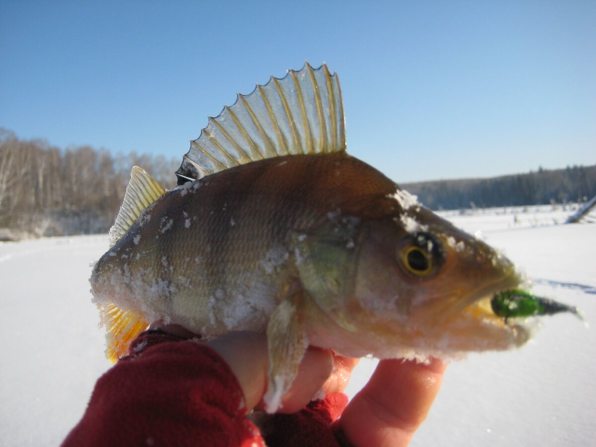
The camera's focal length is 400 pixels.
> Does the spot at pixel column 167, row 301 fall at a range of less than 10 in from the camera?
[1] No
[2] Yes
2
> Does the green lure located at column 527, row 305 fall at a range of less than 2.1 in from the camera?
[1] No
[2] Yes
1
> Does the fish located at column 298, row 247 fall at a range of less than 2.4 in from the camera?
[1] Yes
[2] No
2
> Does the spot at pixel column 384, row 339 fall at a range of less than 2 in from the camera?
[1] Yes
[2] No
2
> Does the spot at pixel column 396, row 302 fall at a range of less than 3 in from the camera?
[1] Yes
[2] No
2
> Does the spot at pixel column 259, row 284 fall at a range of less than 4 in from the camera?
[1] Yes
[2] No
2
